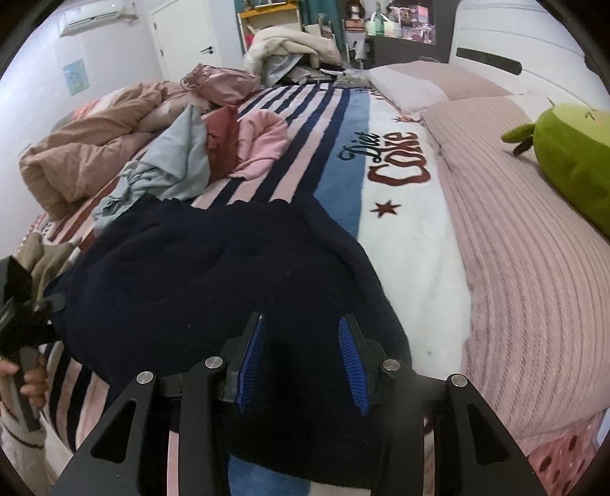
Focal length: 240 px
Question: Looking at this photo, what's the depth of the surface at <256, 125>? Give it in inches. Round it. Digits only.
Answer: 16

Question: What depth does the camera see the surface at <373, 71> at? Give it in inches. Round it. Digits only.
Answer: 30

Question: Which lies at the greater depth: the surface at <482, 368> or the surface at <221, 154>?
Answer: surface at <221, 154>

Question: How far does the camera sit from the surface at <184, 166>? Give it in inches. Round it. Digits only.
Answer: 13

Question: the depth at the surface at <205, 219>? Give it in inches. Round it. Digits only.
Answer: 11

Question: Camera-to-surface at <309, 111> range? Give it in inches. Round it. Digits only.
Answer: 24

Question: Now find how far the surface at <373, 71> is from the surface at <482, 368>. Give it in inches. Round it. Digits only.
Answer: 44

